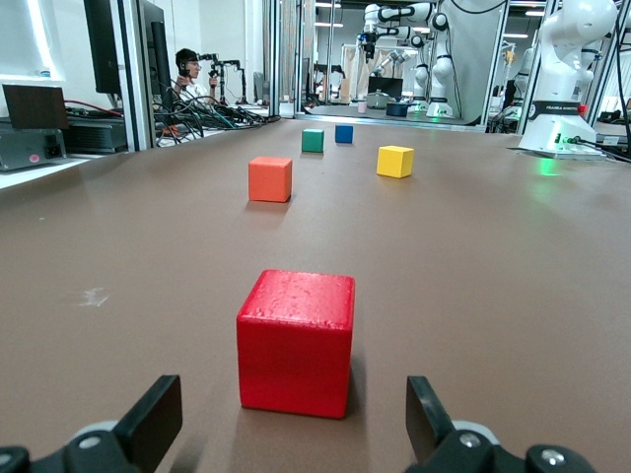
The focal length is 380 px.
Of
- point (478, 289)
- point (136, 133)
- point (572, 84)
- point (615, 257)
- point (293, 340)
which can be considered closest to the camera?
point (293, 340)

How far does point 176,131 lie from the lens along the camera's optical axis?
1.10 metres

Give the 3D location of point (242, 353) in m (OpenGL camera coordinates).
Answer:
(-0.034, -0.049, -0.168)

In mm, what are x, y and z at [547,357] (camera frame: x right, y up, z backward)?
(135, -69, -224)

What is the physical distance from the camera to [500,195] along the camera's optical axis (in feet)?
1.99

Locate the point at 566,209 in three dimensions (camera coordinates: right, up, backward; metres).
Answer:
(0.358, 0.045, -0.548)

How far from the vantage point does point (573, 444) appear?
0.546 ft

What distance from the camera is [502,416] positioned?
179 mm

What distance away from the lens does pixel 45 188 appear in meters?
0.50

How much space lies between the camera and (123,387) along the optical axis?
0.603ft

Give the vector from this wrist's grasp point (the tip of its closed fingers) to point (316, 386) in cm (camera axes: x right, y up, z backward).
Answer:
(1.0, -0.2, -0.4)

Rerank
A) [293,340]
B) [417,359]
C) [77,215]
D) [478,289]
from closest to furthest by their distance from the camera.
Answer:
[293,340], [417,359], [478,289], [77,215]

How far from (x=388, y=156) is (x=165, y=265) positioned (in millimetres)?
485

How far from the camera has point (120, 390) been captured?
18.2 cm

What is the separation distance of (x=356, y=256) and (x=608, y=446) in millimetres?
220

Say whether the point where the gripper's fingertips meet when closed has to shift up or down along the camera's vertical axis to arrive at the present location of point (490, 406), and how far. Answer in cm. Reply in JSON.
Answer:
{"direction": "down", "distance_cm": 1.9}

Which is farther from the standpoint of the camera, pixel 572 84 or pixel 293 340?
pixel 572 84

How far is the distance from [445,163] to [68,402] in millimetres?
847

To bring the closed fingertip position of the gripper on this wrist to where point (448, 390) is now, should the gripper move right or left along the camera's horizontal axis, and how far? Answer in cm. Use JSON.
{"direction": "right", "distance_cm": 7.6}

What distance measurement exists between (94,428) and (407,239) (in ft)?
1.02

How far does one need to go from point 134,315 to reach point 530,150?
3.986 ft

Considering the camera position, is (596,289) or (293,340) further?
(596,289)

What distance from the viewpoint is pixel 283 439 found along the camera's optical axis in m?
0.16

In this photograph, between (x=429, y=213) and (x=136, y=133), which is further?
(x=136, y=133)

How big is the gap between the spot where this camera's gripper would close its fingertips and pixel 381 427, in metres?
0.04

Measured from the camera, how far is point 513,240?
1.344 feet

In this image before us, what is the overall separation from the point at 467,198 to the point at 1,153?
0.72 meters
